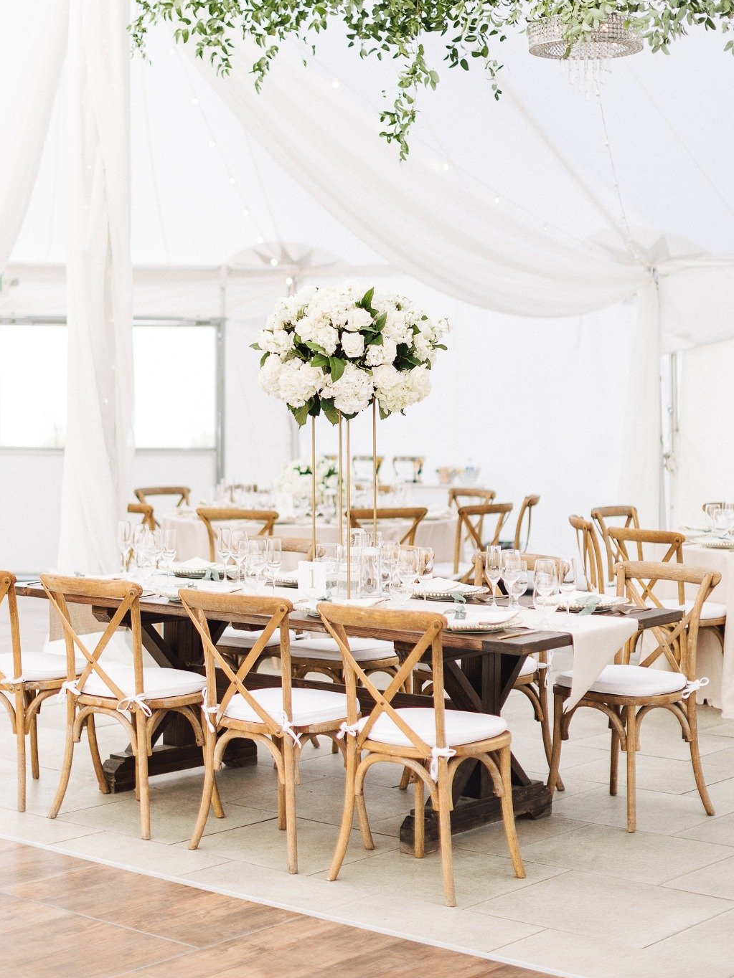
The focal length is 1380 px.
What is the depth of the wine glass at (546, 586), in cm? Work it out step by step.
Opposite edges: (547, 557), (546, 613)
Real size ≈ 19.3 cm
Size in pixels = √((547 − 546)² + (613 − 557)²) = 56 px
Depth = focal length × real size / size in pixels = 1380 × 19.3 / 56 = 475.6 cm
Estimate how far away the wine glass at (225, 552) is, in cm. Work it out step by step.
Opposite edges: (224, 527), (224, 578)
Real size ≈ 20.3 cm
Size in pixels = 578 − 527 = 51 px
Depth = focal length × real size / size in pixels = 1380 × 20.3 / 51 = 549.3 cm
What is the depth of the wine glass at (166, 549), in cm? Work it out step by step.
Opposite edges: (164, 526), (164, 570)
Real size ≈ 17.7 cm
Size in pixels = 570 − 526 = 44 px
Depth = focal length × real size / size in pixels = 1380 × 17.7 / 44 = 555.1 cm
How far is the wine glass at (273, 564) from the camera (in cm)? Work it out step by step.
Opposite edges: (274, 536), (274, 592)
Real size ≈ 21.4 cm
Size in pixels = 592 − 536 = 56 px
Depth = focal length × real size / size in pixels = 1380 × 21.4 / 56 = 527.4 cm
